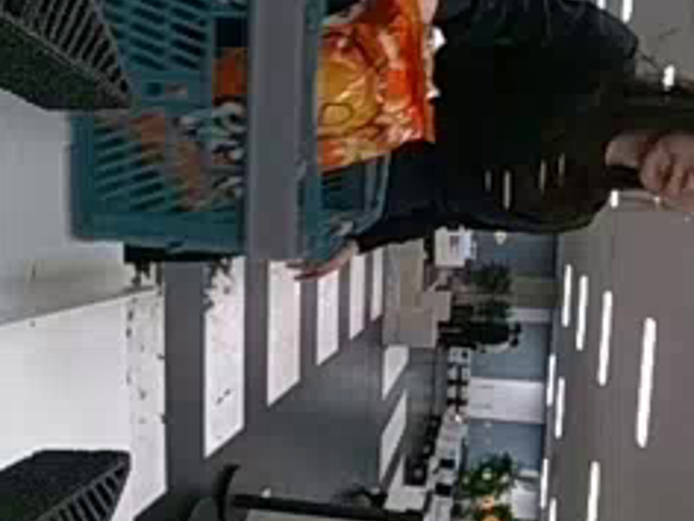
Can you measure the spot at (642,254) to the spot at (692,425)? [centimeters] Approximately 240.9 centimeters
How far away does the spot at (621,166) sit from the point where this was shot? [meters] Approximately 1.056 meters
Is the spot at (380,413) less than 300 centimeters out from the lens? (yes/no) No
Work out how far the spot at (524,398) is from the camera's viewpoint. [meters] Approximately 14.520 meters
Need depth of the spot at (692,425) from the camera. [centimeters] Approximately 467.7 centimeters
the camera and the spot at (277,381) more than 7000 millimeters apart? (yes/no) No
